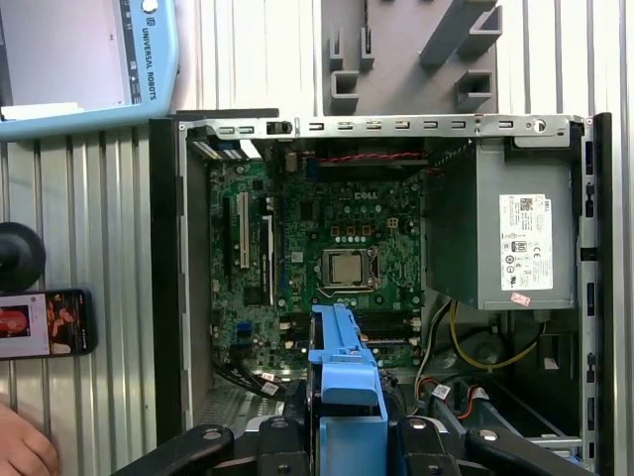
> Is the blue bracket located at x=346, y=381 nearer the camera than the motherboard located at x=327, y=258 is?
Yes.
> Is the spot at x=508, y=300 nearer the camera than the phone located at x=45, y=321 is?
Yes.
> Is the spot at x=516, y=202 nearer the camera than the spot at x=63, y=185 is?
Yes.
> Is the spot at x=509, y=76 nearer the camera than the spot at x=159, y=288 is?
No.
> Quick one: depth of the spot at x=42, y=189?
Around 0.471 m.
